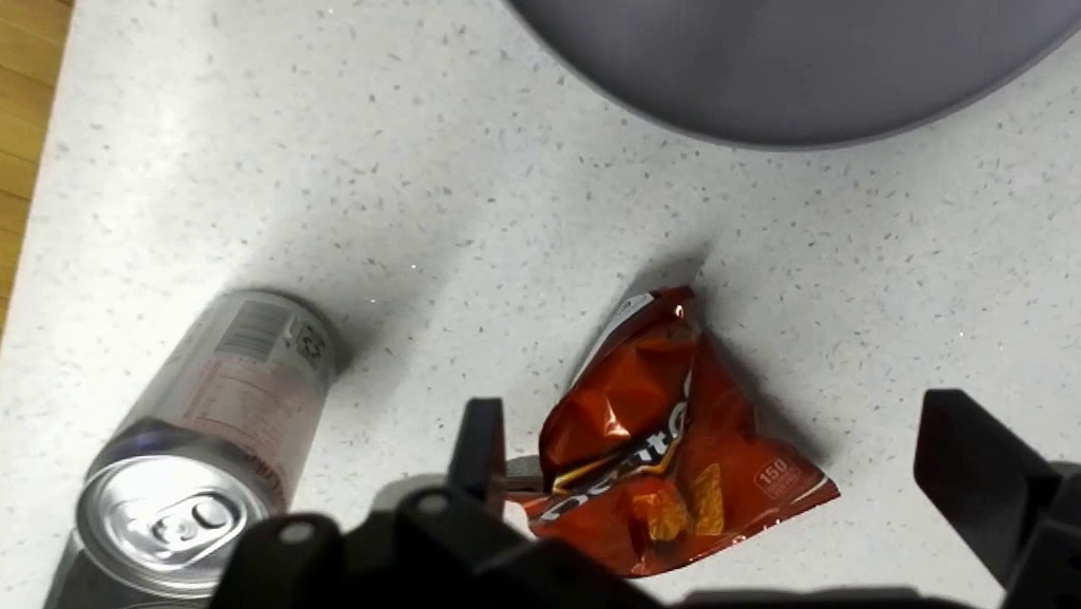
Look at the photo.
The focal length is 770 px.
Length of the can?
1) 0.11 meters 2) 0.18 meters
-> 1
From the camera, how far is the red-orange snack bag?
1) 0.21 meters 2) 0.30 meters
-> 2
I'm about to grab the can. How wide is it?
1) 0.11 meters 2) 0.06 meters 3) 0.23 meters 4) 0.47 meters
-> 2
